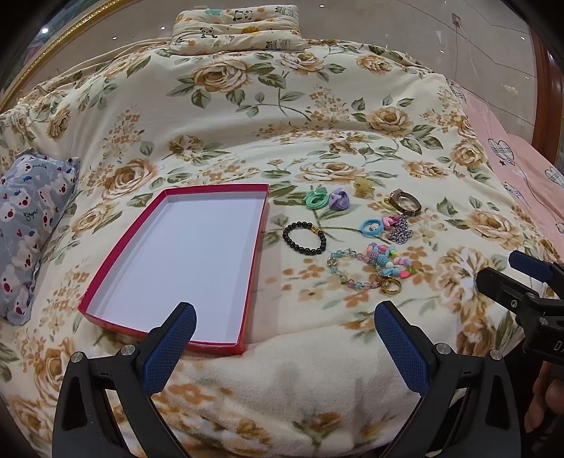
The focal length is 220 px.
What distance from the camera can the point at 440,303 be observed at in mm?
185

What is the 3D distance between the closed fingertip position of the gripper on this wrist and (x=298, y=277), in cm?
12.2

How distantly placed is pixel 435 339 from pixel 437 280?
3.25 inches

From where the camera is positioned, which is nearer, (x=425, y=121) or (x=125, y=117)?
(x=125, y=117)

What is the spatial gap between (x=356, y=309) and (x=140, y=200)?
50.8 centimetres

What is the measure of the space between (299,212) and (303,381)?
0.867ft

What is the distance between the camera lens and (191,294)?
230 millimetres

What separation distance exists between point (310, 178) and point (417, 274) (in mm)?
295

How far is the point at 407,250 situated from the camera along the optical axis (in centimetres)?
26.4

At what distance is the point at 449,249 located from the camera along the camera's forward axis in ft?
0.832

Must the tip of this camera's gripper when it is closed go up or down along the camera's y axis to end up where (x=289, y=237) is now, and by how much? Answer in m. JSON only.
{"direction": "up", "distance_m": 0.041}

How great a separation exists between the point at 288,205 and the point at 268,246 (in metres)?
0.109

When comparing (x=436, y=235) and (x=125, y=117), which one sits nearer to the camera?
(x=436, y=235)

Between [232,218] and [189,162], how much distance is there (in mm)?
311

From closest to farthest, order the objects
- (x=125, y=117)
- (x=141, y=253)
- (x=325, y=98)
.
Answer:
(x=141, y=253)
(x=125, y=117)
(x=325, y=98)

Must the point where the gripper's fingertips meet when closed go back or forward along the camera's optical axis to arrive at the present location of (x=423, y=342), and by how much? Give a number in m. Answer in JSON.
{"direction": "back", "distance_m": 0.063}

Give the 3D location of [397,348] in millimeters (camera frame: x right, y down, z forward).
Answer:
(50, 48, 80)

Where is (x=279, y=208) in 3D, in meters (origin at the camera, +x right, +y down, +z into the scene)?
(-0.011, -0.057, 0.372)

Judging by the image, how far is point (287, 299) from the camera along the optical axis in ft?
0.750

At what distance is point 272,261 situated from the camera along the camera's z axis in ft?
0.899

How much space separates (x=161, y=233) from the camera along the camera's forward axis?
31.6cm

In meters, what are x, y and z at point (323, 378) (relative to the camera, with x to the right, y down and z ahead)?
(0.029, 0.106, 0.143)

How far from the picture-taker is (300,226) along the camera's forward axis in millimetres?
327

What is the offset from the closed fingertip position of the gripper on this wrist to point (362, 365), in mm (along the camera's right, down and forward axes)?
(62, 65, 15)

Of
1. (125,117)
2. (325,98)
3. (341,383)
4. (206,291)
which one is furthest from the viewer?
(325,98)

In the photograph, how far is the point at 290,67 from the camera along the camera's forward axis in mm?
526

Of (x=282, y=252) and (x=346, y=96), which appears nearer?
(x=282, y=252)
